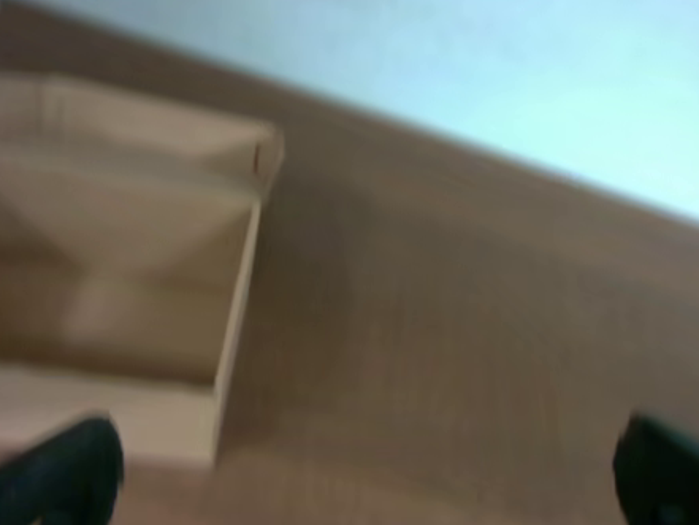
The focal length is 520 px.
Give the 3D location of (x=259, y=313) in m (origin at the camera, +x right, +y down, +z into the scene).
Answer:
(-0.069, 0.039, 0.403)

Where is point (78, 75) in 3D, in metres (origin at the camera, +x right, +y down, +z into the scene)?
(-0.277, -0.192, 0.537)

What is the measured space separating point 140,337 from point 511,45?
1.480 ft

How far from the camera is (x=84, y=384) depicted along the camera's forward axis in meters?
0.24

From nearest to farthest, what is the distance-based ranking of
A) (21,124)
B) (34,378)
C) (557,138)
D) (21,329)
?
(34,378)
(21,329)
(21,124)
(557,138)

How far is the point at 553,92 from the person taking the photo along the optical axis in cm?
55.5

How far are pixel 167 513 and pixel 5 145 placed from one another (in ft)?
0.80

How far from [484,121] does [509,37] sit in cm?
10.4

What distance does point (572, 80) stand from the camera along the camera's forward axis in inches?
21.25

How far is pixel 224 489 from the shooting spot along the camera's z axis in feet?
1.04

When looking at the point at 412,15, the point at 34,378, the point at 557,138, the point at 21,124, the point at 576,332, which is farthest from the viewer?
the point at 557,138

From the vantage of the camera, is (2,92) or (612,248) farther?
(612,248)

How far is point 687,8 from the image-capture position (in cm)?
46.4

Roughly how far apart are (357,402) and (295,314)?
8.4 cm

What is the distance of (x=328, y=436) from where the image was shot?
13.88 inches

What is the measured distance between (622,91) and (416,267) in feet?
1.01

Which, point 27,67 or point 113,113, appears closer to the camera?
point 113,113

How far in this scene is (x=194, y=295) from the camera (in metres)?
0.40

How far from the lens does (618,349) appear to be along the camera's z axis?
1.504ft

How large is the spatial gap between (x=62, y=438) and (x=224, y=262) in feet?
0.98

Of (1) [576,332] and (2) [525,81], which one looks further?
(2) [525,81]

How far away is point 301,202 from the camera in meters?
0.49

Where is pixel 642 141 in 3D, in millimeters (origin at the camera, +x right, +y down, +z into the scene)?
(339, -139, 573)
